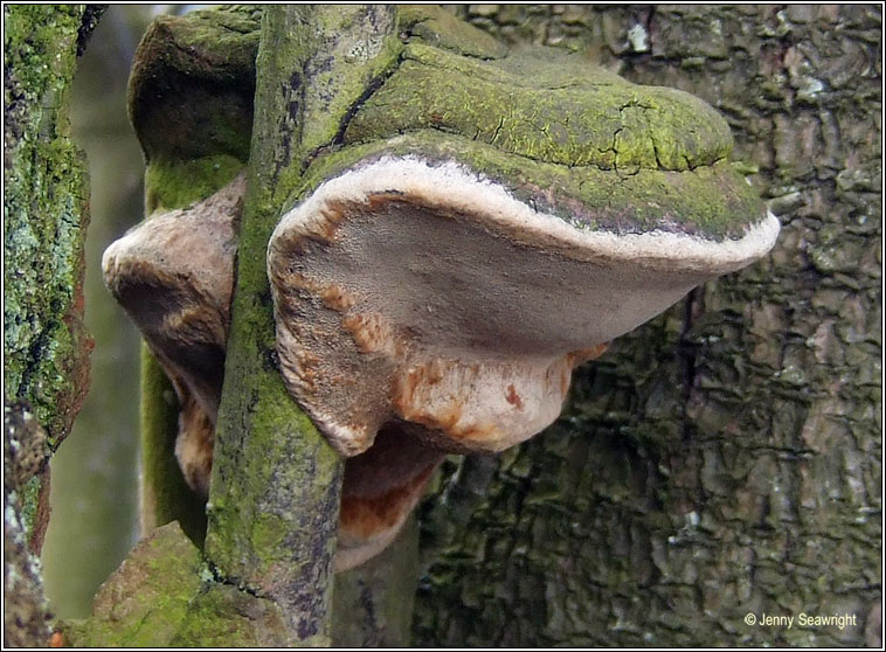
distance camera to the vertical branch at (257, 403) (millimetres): 331
